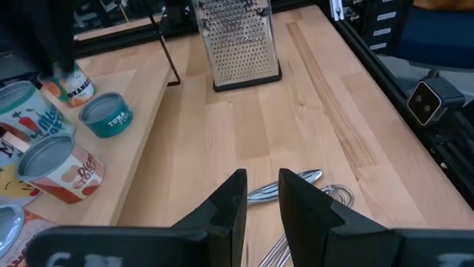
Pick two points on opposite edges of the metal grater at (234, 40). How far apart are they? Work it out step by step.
True size ≈ 10.7 cm
Opposite edges: (205, 46), (272, 34)
Apparent size = √((272 − 205)² + (46 − 34)²) = 68 px
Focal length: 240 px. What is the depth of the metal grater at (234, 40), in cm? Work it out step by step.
Distance from the camera = focal length × true size ÷ apparent size = 240 × 10.7 ÷ 68 = 37.8 cm
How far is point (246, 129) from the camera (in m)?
0.368
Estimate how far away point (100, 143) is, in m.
0.343
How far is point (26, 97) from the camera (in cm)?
30.3
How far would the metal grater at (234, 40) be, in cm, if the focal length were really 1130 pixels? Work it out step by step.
Distance from the camera = focal length × true size ÷ apparent size = 1130 × 10.7 ÷ 68 = 177.8 cm
